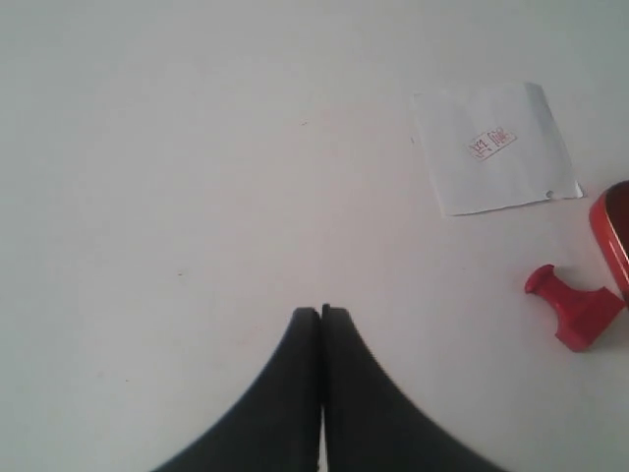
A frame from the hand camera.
As far as I can tell, pixel (468, 408) is 12.1 inches from the camera.
As far as I can tell, pixel (284, 213) is 14.4 inches from the camera.
As far as I can tell, pixel (200, 176) is 14.9 inches from the camera.
As far as I can tell, pixel (458, 235) is 14.2 inches from the camera.
As far as I can tell, pixel (469, 328) is 13.0 inches from the camera.
